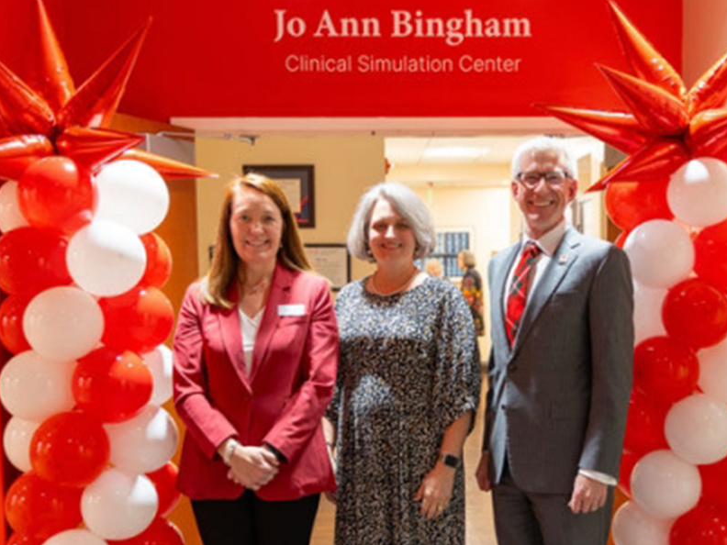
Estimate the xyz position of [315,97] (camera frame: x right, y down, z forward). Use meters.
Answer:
(-0.20, -0.74, 3.01)

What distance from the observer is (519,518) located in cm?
208

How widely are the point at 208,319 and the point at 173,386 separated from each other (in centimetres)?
22

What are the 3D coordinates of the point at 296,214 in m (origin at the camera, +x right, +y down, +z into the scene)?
(-0.49, -0.42, 5.21)

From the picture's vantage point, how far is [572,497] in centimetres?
191

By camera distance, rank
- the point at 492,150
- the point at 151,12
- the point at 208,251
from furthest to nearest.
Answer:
the point at 492,150
the point at 208,251
the point at 151,12

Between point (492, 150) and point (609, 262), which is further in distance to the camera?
point (492, 150)

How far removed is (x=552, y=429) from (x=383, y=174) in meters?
3.57

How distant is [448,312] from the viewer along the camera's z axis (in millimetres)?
2096

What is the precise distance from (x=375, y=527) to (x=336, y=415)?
1.16 ft

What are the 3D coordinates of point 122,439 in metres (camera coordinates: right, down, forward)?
(-0.72, 0.50, 2.14)

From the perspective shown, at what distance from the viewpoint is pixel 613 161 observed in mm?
3067

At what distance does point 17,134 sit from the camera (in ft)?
6.87

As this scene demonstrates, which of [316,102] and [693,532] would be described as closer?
[693,532]

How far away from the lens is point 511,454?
2.01m

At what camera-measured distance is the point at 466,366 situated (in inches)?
80.6

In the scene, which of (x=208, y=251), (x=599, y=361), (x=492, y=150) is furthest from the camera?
(x=492, y=150)

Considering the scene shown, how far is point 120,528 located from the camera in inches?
82.7

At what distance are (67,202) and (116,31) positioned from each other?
132 cm

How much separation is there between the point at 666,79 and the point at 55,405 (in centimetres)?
207

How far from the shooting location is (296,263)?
222cm

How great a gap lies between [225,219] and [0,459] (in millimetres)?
1094

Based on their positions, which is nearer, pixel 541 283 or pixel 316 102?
pixel 541 283
